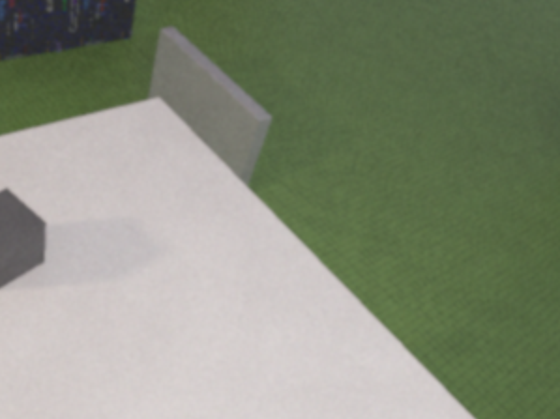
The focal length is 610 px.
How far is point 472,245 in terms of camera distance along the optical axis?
1724mm

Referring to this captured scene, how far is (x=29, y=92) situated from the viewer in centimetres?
163.1

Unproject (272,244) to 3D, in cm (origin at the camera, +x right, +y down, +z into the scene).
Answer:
(-0.7, 2.9, 50.9)

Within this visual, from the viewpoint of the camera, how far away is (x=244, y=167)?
4.870ft

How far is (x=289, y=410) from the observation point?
1.320ft

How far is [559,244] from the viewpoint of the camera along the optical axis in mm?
1847

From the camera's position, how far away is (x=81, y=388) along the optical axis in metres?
0.366

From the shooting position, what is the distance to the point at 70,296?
1.350 ft

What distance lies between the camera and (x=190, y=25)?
2144 mm

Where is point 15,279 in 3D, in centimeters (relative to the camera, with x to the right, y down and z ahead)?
(-18.4, 4.9, 40.7)

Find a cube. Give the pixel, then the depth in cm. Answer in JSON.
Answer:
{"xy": [0, 238], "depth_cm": 37.7}
